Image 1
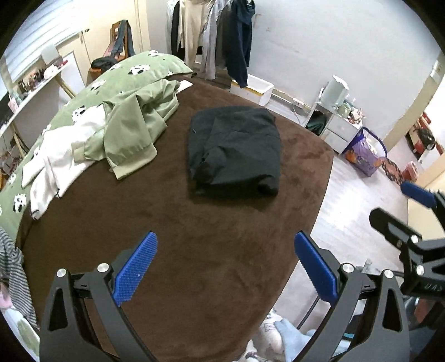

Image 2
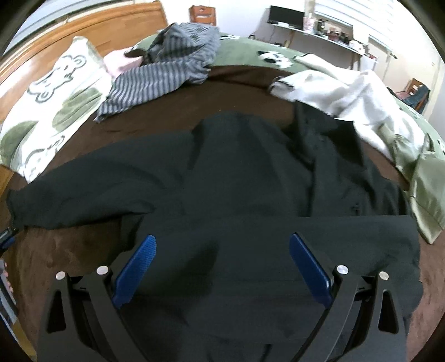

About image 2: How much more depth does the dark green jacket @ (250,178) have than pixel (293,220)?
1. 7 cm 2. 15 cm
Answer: 1. 7 cm
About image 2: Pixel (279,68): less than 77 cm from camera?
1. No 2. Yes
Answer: 2. Yes
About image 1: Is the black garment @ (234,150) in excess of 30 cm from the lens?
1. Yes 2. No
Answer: 1. Yes
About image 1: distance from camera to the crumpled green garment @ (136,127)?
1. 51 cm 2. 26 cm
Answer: 1. 51 cm
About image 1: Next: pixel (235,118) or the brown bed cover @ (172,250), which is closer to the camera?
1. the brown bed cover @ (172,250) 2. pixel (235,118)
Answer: 1. the brown bed cover @ (172,250)
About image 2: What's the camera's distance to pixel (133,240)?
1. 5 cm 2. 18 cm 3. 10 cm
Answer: 2. 18 cm
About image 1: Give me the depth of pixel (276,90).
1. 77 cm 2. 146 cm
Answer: 2. 146 cm
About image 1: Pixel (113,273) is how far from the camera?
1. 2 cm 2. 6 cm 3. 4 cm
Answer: 2. 6 cm
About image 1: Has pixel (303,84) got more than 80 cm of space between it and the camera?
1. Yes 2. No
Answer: 1. Yes
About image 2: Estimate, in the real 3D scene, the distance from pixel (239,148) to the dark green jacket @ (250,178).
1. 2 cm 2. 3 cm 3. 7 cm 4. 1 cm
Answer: 3. 7 cm
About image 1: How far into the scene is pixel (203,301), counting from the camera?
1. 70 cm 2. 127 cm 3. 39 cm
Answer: 3. 39 cm
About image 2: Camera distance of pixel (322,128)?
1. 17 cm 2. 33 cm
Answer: 2. 33 cm
